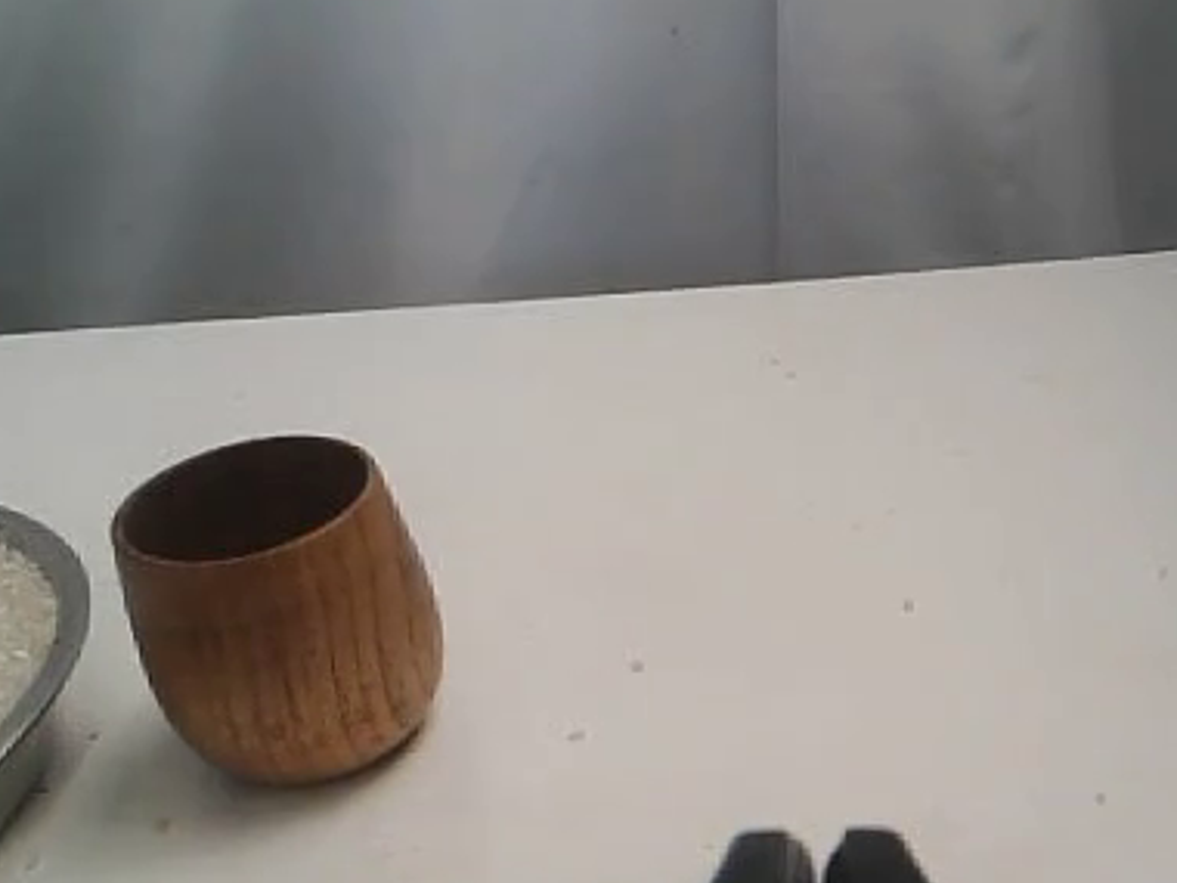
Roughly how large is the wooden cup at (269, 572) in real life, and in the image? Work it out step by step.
True span ≈ 9.4 cm
Edges: (227, 446), (337, 775)
Span in the image = √((337 - 227)² + (775 - 446)²) = 347 px
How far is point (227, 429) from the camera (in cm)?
60.0
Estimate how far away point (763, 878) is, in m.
0.12
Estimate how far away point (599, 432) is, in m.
0.57
